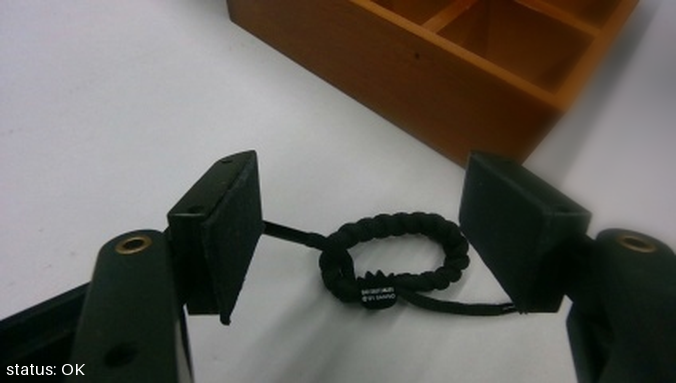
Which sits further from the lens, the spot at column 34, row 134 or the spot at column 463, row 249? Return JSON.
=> {"answer": "spot at column 34, row 134"}
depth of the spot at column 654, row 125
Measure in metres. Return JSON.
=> {"answer_m": 0.206}
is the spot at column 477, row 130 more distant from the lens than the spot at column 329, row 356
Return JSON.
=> {"answer": true}
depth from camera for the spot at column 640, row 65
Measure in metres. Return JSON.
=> {"answer_m": 0.239}
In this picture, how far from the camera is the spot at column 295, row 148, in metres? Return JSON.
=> {"answer_m": 0.173}
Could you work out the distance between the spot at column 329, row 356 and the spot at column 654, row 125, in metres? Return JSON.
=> {"answer_m": 0.233}
